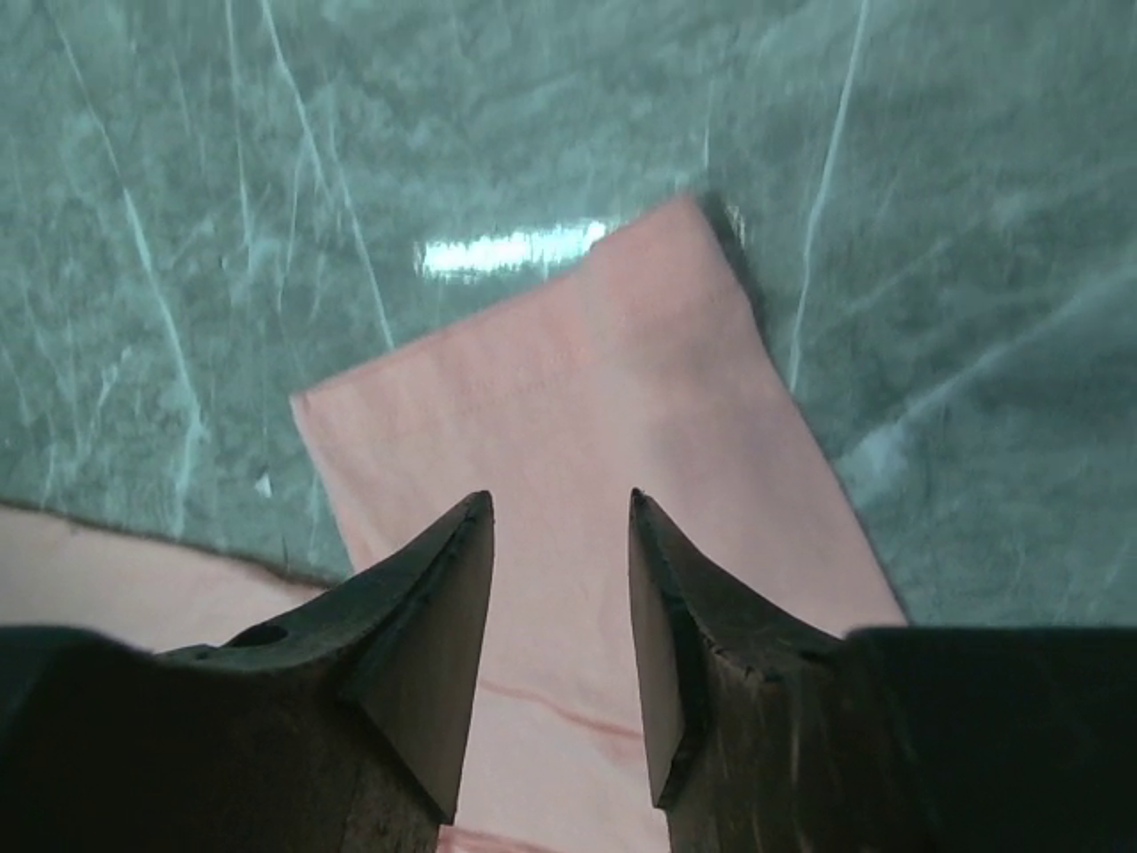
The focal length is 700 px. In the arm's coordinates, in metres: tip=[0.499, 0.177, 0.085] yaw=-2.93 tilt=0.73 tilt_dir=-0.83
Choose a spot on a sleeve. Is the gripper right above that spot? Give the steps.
Sleeve: pixel (587, 393)
Where the gripper would land: (657, 432)
Offset right in the image ≈ -0.022 m
Offset up in the image ≈ 0.010 m
Image right, in the arm's axes = (cos(yaw), sin(yaw)) = (cos(-2.93), sin(-2.93)) = (-0.978, -0.210)
Image up, in the arm's axes = (-sin(yaw), cos(yaw)) = (0.210, -0.978)
Move = offset right · image right + offset up · image up = -0.022 · (-0.978, -0.210) + 0.010 · (0.210, -0.978) = (0.024, -0.005) m
Target = tip + move = (0.499, 0.177) + (0.024, -0.005) = (0.523, 0.172) m
Distance to move = √(0.024² + (-0.005)²) = 0.025 m
Lined up (within 0.02 m)? 0.025 ≥ 0.02, so no
